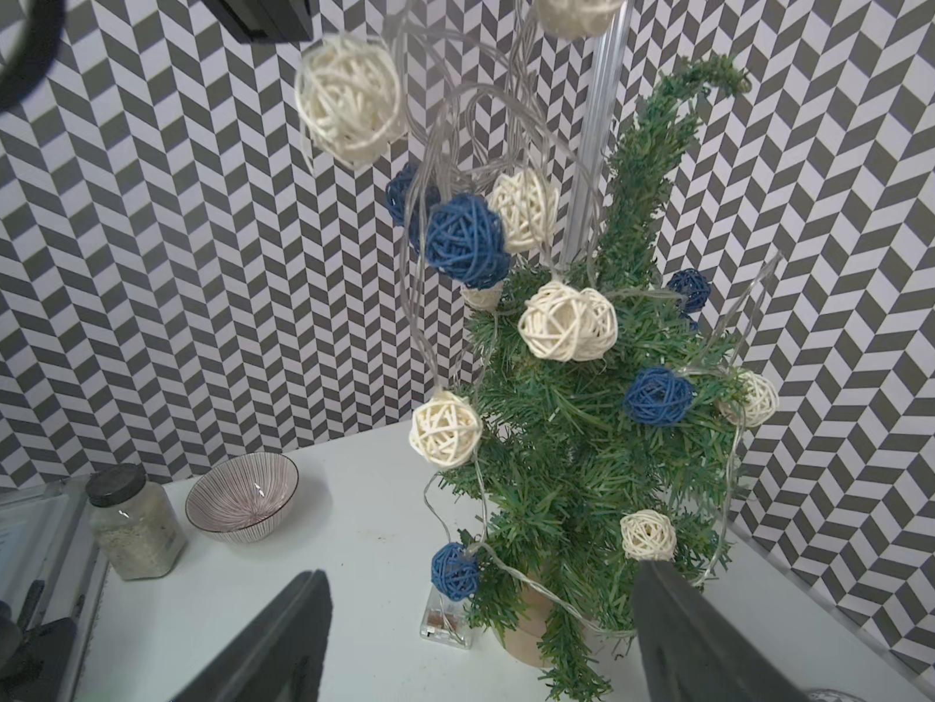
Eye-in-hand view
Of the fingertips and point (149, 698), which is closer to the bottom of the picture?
point (149, 698)
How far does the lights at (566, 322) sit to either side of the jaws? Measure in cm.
6 cm right
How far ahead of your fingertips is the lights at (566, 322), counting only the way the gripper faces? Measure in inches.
4 in
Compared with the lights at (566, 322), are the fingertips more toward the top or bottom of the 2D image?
bottom
